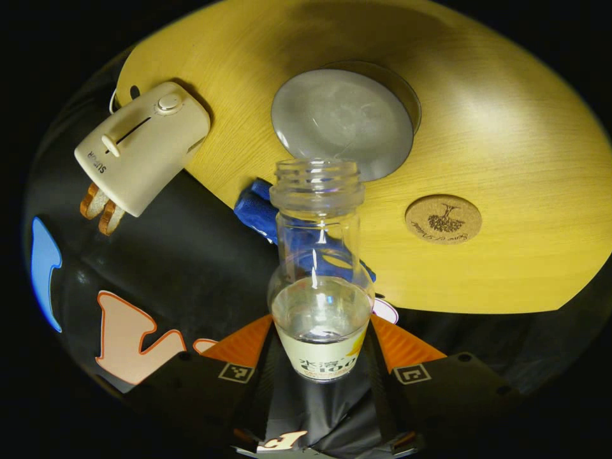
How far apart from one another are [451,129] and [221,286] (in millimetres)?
486

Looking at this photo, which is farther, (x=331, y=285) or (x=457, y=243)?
(x=457, y=243)

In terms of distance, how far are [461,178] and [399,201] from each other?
78 mm

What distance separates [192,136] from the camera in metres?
0.19

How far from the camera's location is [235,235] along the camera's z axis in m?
0.45

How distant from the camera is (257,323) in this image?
121 mm

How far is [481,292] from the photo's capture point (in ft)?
0.93

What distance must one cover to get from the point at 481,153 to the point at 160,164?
1.004ft

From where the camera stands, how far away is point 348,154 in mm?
125

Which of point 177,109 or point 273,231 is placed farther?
point 273,231

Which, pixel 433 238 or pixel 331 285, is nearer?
pixel 331 285

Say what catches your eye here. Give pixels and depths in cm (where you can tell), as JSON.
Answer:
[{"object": "cream toaster", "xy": [141, 147]}, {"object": "blue cloth", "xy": [258, 213], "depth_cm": 28.0}, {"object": "open teacup", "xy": [343, 121], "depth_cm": 10.7}, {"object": "round cork coaster", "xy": [443, 218], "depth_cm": 18.7}, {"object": "water bottle", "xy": [319, 268]}]

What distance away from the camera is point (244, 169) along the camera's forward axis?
0.926ft

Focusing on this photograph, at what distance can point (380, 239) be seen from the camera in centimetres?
29.4

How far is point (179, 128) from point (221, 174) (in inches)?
6.20

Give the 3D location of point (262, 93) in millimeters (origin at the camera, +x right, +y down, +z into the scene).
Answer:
(-46, -147, 151)

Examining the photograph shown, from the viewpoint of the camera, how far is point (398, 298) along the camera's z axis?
52.0 cm

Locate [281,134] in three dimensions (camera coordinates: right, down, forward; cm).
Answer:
(-1.8, -7.3, 12.3)
